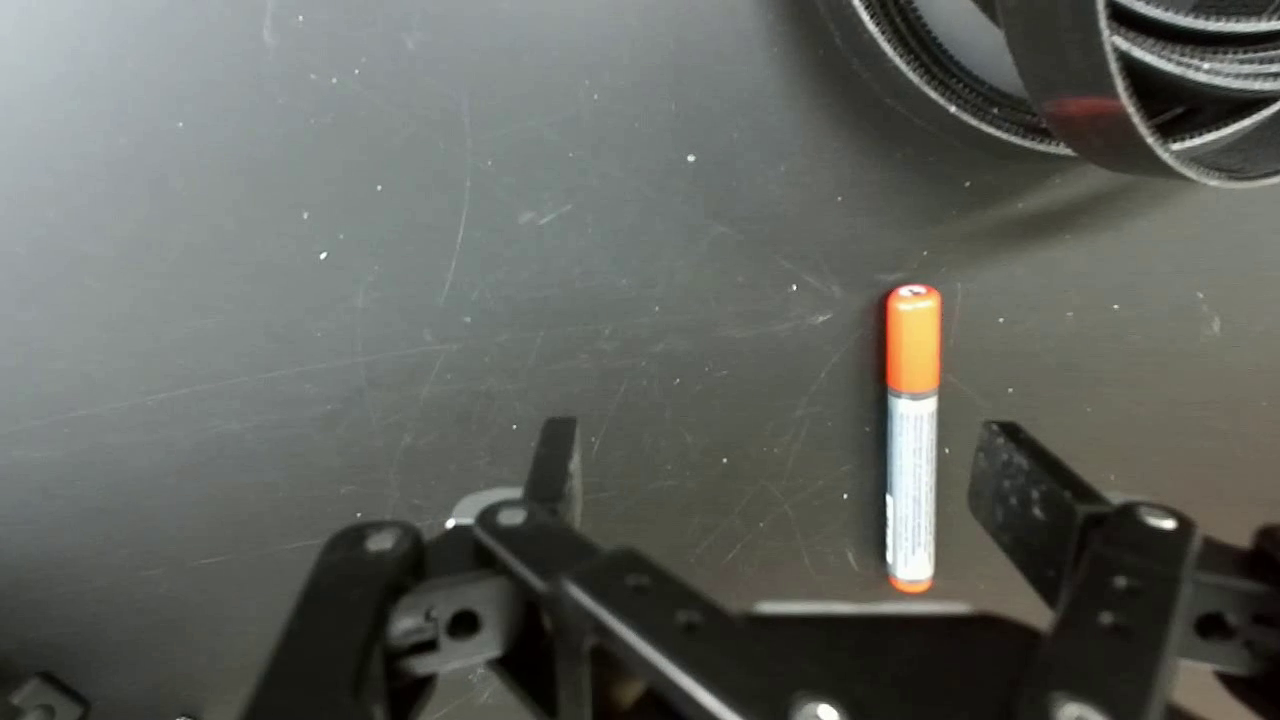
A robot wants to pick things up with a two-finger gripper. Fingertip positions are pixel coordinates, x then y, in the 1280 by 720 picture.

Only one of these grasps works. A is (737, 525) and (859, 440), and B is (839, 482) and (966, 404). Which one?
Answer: B

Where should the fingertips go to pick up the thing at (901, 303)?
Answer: [[856, 452], [946, 433]]

